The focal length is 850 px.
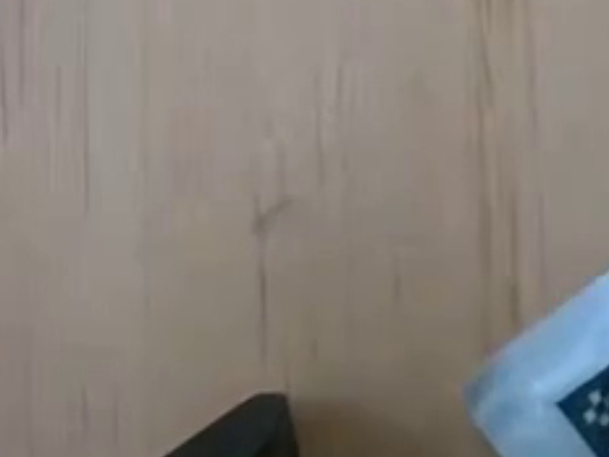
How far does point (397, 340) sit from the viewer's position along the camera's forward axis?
0.083 meters

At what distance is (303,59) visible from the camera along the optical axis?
0.278ft

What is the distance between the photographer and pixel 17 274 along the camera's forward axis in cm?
8.4

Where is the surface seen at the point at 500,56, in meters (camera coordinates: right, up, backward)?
(0.020, 0.017, -0.084)

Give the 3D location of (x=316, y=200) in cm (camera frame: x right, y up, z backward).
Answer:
(0.1, 0.3, -8.4)

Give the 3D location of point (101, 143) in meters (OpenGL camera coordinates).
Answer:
(-0.019, 0.008, -0.084)

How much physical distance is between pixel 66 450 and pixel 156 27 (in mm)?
42

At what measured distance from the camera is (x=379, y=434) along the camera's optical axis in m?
0.083

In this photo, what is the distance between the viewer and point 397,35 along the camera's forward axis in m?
0.085

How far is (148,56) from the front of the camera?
8.5 centimetres

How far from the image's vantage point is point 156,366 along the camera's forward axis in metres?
0.084

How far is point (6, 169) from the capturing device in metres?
0.085

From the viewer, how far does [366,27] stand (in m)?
0.085
